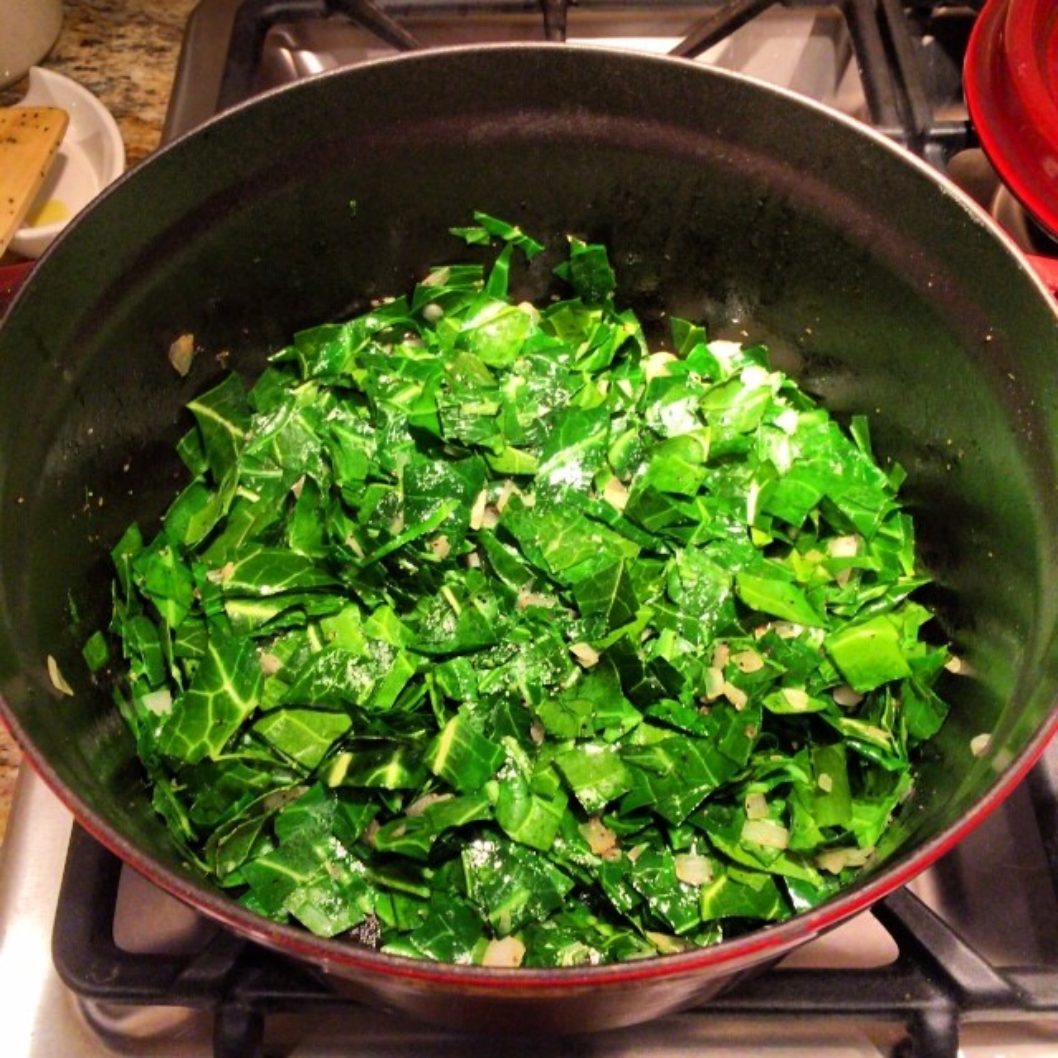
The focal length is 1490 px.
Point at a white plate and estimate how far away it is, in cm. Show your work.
Pixel: (71, 161)
Edge pixels: (37, 257), (85, 88)
Span in the image = sqrt((85 - 37)^2 + (257 - 88)^2) = 176 px
True span: about 6.5 cm
Distance from the camera = focal length * true span / span in the image = 1490 * 6.5 / 176 = 55.0 cm
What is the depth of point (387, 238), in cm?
47.7
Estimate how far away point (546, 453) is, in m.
0.469
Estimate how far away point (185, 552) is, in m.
0.453
